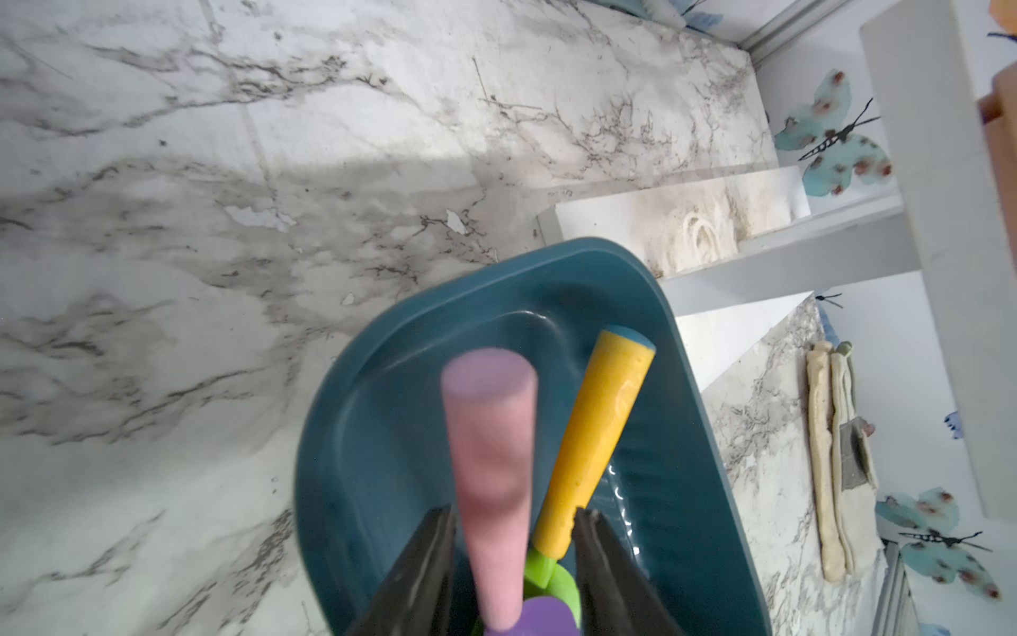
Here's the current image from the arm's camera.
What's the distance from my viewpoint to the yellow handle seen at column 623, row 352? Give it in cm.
13.7 centimetres
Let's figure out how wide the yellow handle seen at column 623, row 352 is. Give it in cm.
2.0 centimetres
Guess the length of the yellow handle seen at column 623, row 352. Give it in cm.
9.3 centimetres
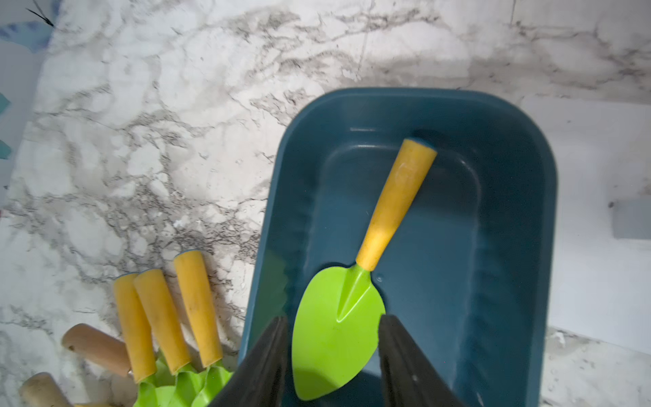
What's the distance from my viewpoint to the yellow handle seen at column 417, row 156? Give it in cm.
16.1 centimetres
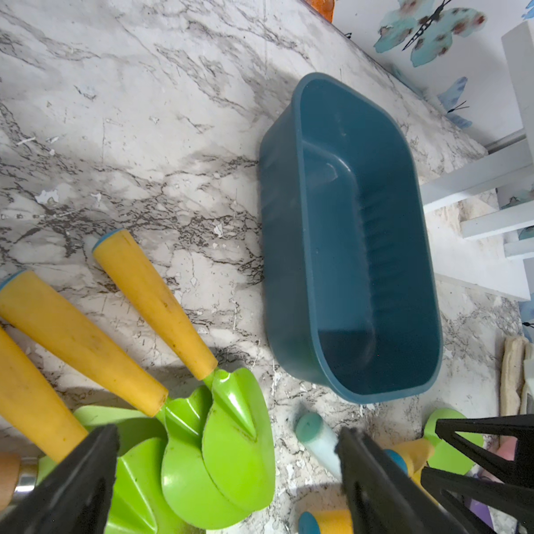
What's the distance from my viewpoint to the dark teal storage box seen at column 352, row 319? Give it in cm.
30.4 centimetres
